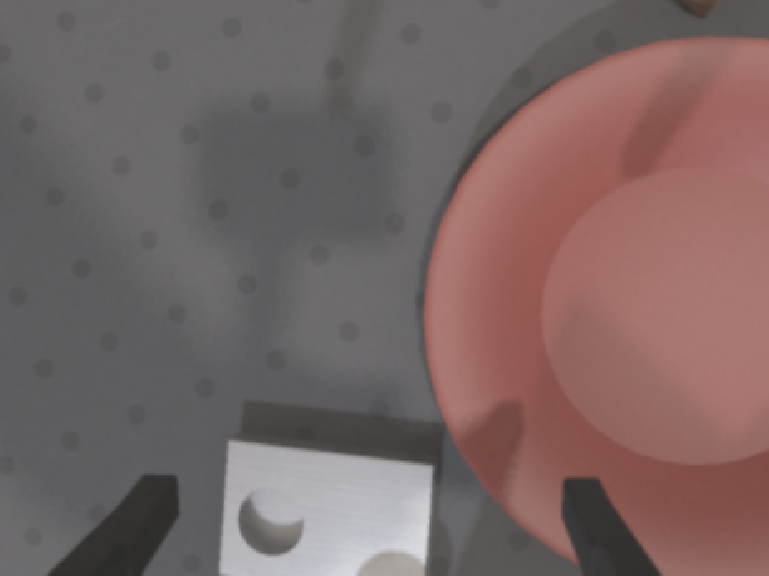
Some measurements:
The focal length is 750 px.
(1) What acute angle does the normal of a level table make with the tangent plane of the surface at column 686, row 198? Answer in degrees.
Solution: About 90 deg
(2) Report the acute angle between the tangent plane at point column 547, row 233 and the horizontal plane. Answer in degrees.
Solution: About 26 deg
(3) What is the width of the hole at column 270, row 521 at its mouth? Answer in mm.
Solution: About 23 mm
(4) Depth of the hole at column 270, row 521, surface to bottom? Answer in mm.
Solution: About 8 mm
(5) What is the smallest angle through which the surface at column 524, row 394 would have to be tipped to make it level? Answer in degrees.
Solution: About 26 deg
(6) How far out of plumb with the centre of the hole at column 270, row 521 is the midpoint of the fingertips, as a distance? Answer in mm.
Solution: About 60 mm
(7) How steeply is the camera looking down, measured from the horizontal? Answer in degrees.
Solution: About 78 deg
